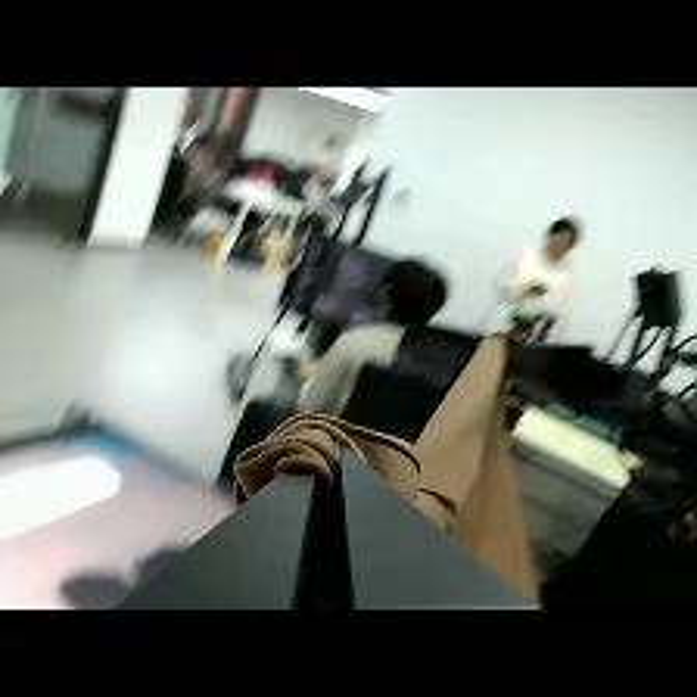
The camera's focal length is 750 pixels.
Comparing how far the surface at (x=138, y=567) and the surface at (x=437, y=390) are from the camera, the farther is the surface at (x=437, y=390).
The 3D distance between the surface at (x=138, y=567) and the surface at (x=437, y=390) comes to 103 centimetres.
